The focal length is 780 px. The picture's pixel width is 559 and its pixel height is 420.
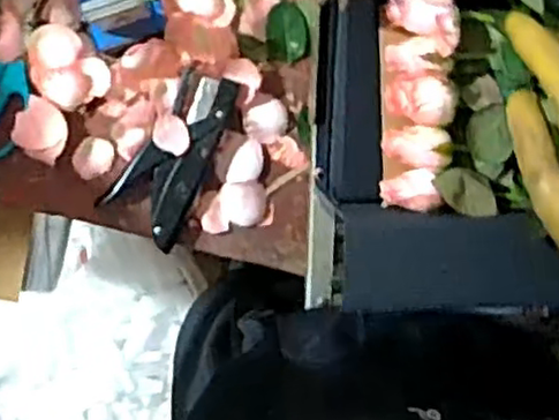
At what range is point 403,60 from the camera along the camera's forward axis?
0.52 m

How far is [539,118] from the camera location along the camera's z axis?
43.0 cm

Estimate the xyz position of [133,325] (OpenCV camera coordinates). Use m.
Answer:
(-0.235, 0.187, 1.260)

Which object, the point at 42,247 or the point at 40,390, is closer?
the point at 42,247

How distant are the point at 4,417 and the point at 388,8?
39.65 inches

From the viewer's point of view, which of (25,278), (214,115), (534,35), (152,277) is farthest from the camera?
(152,277)

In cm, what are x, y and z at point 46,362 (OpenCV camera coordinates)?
(-37.8, 24.8, 127.7)

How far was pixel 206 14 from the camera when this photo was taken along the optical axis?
25.68 inches

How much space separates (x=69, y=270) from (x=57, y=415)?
0.24 m

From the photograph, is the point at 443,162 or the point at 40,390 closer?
the point at 443,162

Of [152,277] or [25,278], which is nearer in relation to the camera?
[25,278]

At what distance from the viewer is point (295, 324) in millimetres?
584

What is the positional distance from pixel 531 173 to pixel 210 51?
0.32 metres

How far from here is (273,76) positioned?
675 millimetres

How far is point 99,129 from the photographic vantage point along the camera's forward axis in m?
0.67

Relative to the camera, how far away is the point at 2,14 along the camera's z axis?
25.51 inches

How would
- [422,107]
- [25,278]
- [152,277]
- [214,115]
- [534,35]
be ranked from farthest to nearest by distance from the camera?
[152,277], [25,278], [214,115], [422,107], [534,35]

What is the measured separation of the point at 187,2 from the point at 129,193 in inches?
6.68

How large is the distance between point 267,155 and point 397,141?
0.18 m

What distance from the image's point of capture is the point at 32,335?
1275 mm

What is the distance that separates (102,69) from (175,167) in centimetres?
10.5

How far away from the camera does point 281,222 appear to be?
0.69m

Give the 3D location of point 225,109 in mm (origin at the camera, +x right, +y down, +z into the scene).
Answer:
(-45, -85, 654)
